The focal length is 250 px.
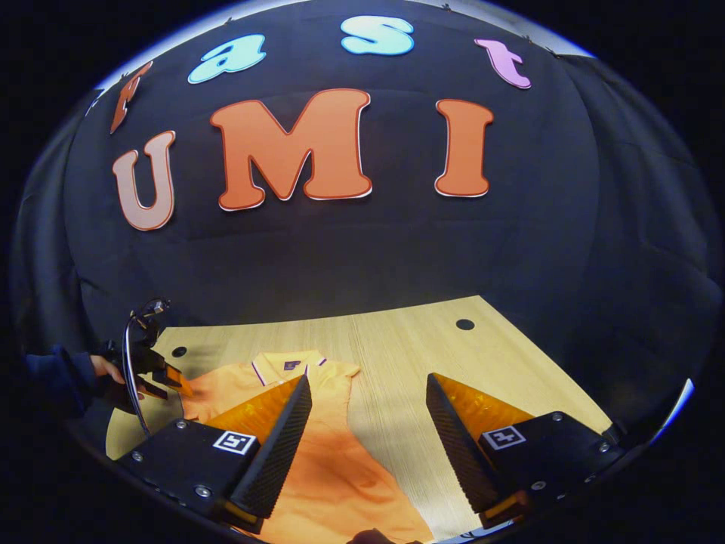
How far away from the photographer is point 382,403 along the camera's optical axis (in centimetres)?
36.5

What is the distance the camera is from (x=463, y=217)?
0.57 meters

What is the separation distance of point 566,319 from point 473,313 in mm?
563

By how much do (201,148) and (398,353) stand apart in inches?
27.19

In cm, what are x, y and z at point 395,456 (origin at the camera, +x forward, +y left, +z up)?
(25.2, -4.8, -30.1)

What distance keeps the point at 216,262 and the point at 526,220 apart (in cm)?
87.4

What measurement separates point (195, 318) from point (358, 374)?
0.55m

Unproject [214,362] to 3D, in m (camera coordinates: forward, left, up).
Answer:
(0.484, 0.366, -0.251)

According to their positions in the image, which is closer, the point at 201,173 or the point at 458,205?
the point at 201,173

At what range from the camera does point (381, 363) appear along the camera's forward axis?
0.48 meters

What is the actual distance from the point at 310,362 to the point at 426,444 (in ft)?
1.05

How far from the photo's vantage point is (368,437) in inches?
11.57

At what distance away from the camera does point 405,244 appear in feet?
1.93

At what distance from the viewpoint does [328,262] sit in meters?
0.59

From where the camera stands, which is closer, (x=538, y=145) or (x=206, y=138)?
(x=206, y=138)

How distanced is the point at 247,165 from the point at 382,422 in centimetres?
60.9

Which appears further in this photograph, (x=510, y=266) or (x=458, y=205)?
(x=510, y=266)

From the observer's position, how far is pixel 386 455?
255 mm

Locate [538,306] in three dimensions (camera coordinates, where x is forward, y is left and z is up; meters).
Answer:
(0.758, -0.681, -0.145)

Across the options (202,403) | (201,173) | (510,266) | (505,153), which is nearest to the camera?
(202,403)

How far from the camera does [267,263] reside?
0.57 metres

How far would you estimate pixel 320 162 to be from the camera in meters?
0.45

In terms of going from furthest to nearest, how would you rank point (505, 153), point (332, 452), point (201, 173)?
point (505, 153)
point (201, 173)
point (332, 452)
